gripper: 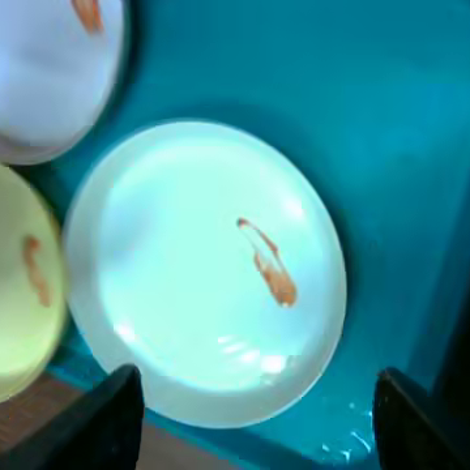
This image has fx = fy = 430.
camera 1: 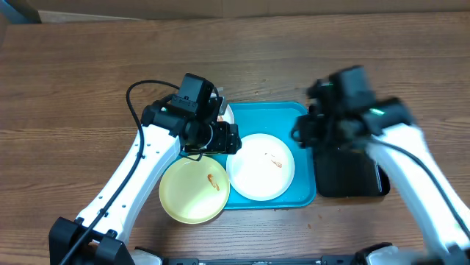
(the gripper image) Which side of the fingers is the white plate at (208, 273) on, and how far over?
3.4 cm left
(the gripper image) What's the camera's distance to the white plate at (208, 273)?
29.1 cm
